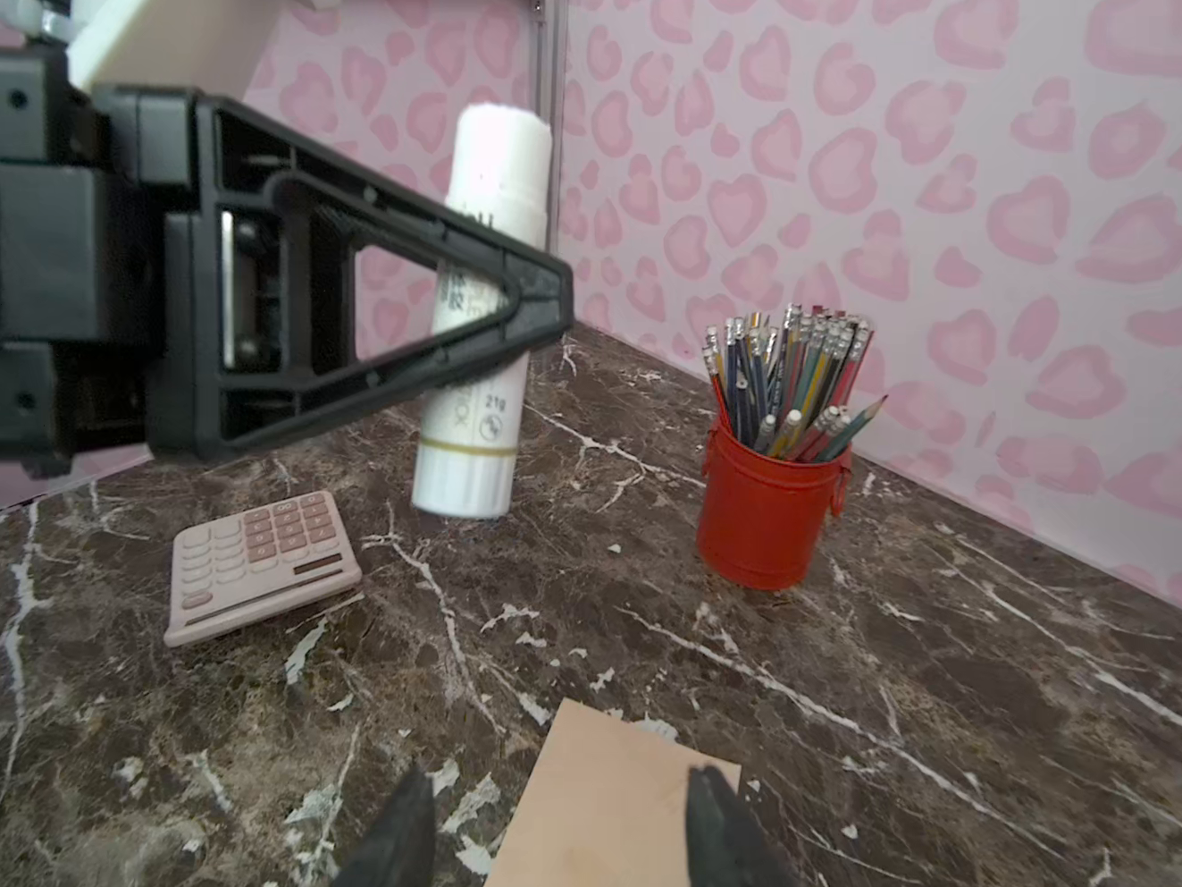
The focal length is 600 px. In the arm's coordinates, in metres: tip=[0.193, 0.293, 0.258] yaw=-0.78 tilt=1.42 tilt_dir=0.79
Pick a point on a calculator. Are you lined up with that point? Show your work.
Calculator: pixel (262, 564)
Where the gripper would land if lowered vertically: below the picture
Offset right in the picture ~ -0.203 m
Offset up in the picture ~ 0.246 m
Picture right, in the arm's axes = (cos(yaw), sin(yaw)) = (cos(-0.78), sin(-0.78)) = (0.711, -0.703)
Picture up, in the arm's axes = (-sin(yaw), cos(yaw)) = (0.703, 0.711)
Move = offset right * picture right + offset up * picture up = -0.203 * (0.711, -0.703) + 0.246 * (0.703, 0.711) = (0.029, 0.318) m
New position = tip + move = (0.193, 0.293) + (0.029, 0.318) = (0.222, 0.611) m
Length of the move = sqrt(0.029**2 + 0.318**2) = 0.319 m
Lined up (within 0.02 m)? 0.319 >= 0.02, so no
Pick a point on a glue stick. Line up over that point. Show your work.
Glue stick: pixel (499, 170)
Where the gripper would land if lowered vertically: below the picture
Offset right in the picture ~ -0.014 m
Offset up in the picture ~ 0.096 m
Picture right, in the arm's axes = (cos(yaw), sin(yaw)) = (cos(-0.78), sin(-0.78)) = (0.711, -0.703)
Picture up, in the arm's axes = (-sin(yaw), cos(yaw)) = (0.703, 0.711)
Move = offset right * picture right + offset up * picture up = -0.014 * (0.711, -0.703) + 0.096 * (0.703, 0.711) = (0.058, 0.078) m
New position = tip + move = (0.193, 0.293) + (0.058, 0.078) = (0.251, 0.371) m
Length of the move = sqrt(0.058**2 + 0.078**2) = 0.097 m
Lined up already (within 0.02 m)? 0.097 >= 0.02, so no
